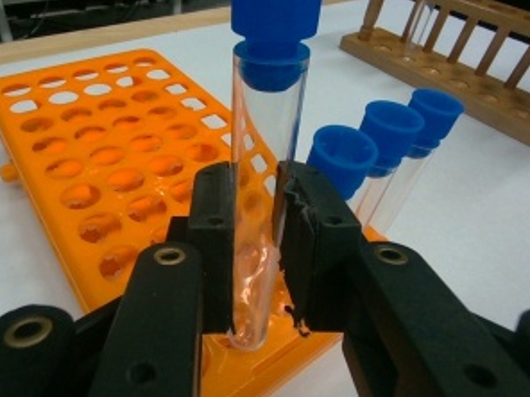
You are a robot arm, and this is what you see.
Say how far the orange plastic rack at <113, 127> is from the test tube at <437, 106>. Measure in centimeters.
About 16.4 cm, straight-line.
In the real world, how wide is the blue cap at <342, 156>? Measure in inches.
Around 0.5 in, I'd say.
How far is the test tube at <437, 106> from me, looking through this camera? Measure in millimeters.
That's 122 mm.
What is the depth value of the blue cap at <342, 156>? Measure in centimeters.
Roughly 9.4 cm.
